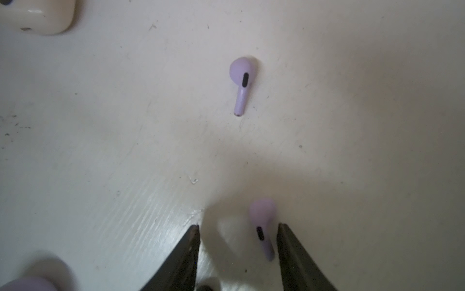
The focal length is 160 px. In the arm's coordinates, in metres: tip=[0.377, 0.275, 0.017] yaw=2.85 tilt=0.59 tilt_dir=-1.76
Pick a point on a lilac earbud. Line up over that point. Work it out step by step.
Lilac earbud: at (263, 229)
Where the gripper would land: (237, 229)
Gap right in the picture ~ 0.016 m
Gap up in the picture ~ 0.000 m
Picture right, in the arm's axes = (cos(yaw), sin(yaw)) = (cos(2.85), sin(2.85)) = (-0.958, 0.287)
Picture up, in the arm's axes = (-sin(yaw), cos(yaw)) = (-0.287, -0.958)
Move = gap right * picture right + gap up * picture up = 0.016 * (-0.958, 0.287) + 0.000 * (-0.287, -0.958) = (-0.015, 0.005) m
Target = tip + move = (0.377, 0.275) + (-0.015, 0.005) = (0.362, 0.280) m
Distance to move = sqrt((-0.015)**2 + 0.005**2) = 0.016 m
Already lined up (within 0.02 m)? 0.016 < 0.02, so yes
